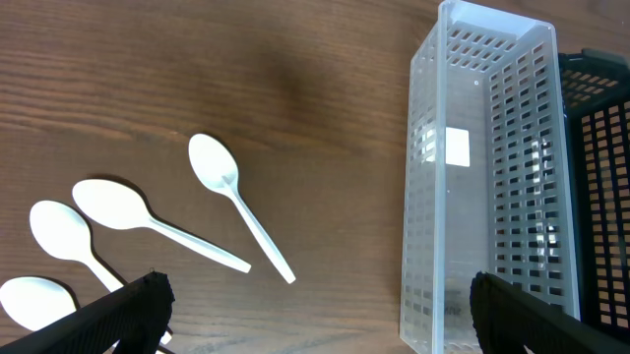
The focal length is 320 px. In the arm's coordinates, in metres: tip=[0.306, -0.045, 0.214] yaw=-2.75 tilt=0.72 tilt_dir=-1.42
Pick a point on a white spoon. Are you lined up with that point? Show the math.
White spoon: at (213, 162)
Where the gripper would land if lowered straight down: (267, 265)
Offset right in the image ≈ -0.058 m
Offset up in the image ≈ 0.099 m
Image right, in the arm's axes = (cos(yaw), sin(yaw)) = (cos(-2.75), sin(-2.75)) = (-0.924, -0.382)
Image up, in the arm's axes = (-sin(yaw), cos(yaw)) = (0.382, -0.924)
Move = offset right × image right + offset up × image up = -0.058 × (-0.924, -0.382) + 0.099 × (0.382, -0.924) = (0.091, -0.069) m
Goal = tip + move = (0.306, -0.045) + (0.091, -0.069) = (0.397, -0.114) m
Length of the move = √(0.091² + (-0.069)²) = 0.114 m
Lined up (within 0.02 m)? 0.114 ≥ 0.02, so no
